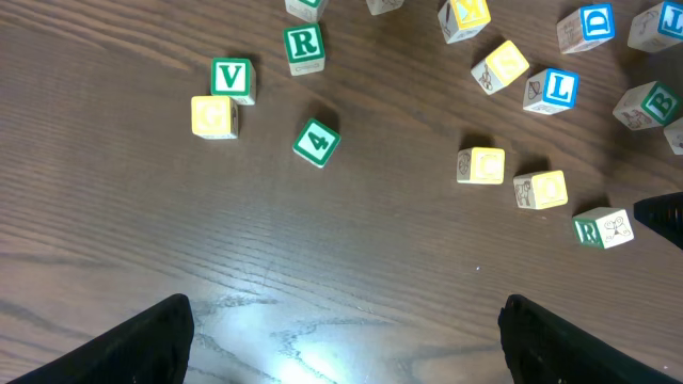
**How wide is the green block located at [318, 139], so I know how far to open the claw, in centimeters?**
That'd be about 2.9 cm.

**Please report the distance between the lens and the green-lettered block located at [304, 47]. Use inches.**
About 11.0 in from the camera.

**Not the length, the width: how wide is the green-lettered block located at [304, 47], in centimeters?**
Around 2.9 cm across.

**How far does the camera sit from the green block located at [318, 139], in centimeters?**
Somewhere near 28.2 cm.

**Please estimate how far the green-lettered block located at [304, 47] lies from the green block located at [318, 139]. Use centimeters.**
I'd say 7.5 cm.

